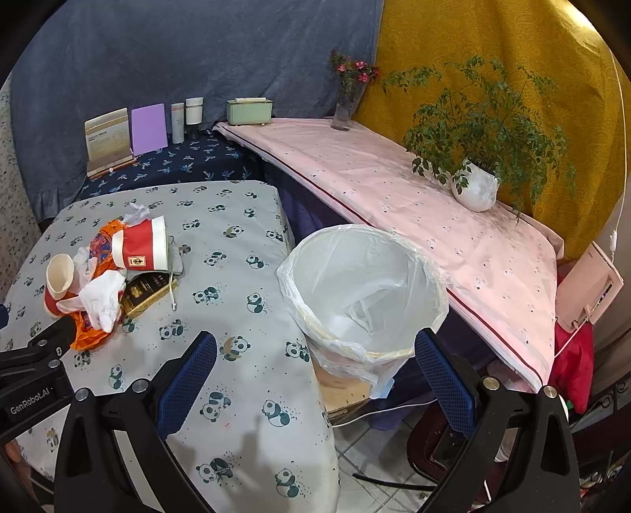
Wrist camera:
The spot at (457, 85) has a depth from the camera of 0.642m.
The camera sees the spot at (307, 55) at a depth of 0.865m.
The distance between the camera and the spot at (242, 242) comes out to 0.407m.
Relative to the camera, the spot at (331, 293) sits at a depth of 0.532m.
From the lens, the spot at (123, 186) is about 0.563m away.
Measured from the camera, the spot at (210, 356) is 0.099m away.
